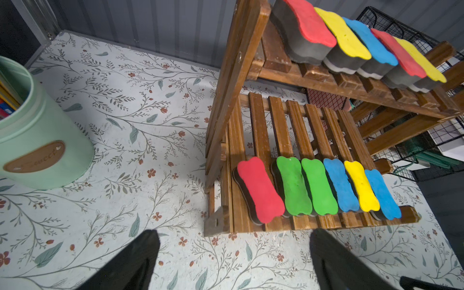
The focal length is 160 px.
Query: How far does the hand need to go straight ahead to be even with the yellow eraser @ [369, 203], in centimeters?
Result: Around 10.4 cm to go.
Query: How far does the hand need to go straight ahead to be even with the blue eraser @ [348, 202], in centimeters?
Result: Around 9.8 cm to go.
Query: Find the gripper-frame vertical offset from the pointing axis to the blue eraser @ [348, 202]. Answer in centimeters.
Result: Shift 7.4 cm down.
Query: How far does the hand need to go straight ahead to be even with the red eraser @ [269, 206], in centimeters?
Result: Around 7.0 cm to go.
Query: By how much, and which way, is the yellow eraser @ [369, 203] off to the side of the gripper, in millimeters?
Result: Close to 192 mm to the right.
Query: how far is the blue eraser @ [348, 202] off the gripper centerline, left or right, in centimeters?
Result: Just about 15.6 cm to the right.
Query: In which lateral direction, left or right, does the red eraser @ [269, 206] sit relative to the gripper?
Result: Easy: right.
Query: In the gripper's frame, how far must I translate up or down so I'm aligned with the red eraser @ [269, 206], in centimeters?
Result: Move 5.0 cm down.
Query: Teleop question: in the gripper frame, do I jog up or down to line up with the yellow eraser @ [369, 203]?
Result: Shift down.
